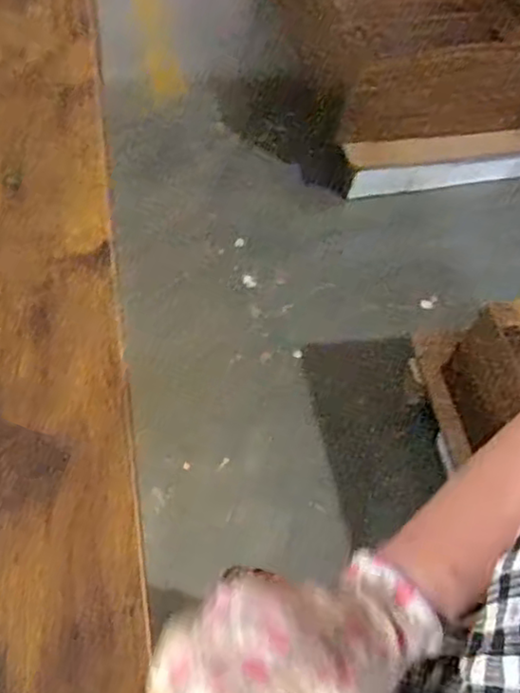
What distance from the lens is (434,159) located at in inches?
69.13

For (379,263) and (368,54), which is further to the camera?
(379,263)

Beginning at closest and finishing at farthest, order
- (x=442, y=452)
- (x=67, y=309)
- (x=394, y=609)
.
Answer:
1. (x=394, y=609)
2. (x=67, y=309)
3. (x=442, y=452)

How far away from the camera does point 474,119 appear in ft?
5.557

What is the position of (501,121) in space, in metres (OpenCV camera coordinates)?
(0.574, -0.549, 1.757)

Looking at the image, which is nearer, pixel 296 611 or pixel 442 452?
pixel 296 611

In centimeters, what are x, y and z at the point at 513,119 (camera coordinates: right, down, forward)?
(59.0, -54.1, 172.1)

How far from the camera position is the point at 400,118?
167.4 cm

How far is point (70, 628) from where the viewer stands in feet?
1.098

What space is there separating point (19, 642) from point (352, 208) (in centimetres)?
161.6

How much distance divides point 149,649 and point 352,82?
1554 mm

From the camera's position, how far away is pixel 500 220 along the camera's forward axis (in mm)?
1861

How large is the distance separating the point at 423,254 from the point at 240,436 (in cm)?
80.5

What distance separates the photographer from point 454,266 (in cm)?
191.2

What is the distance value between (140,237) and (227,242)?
24.9cm

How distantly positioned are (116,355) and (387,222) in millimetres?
1529

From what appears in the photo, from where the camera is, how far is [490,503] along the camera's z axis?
0.408 m

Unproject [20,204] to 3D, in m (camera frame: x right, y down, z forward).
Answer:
(-0.183, -0.109, 0.492)

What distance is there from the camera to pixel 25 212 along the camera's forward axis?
489 mm

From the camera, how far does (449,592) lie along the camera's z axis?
14.23 inches

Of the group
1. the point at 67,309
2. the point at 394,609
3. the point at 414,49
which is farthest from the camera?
the point at 414,49

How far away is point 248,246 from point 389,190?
1.298 ft

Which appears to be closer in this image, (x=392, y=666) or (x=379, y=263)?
(x=392, y=666)
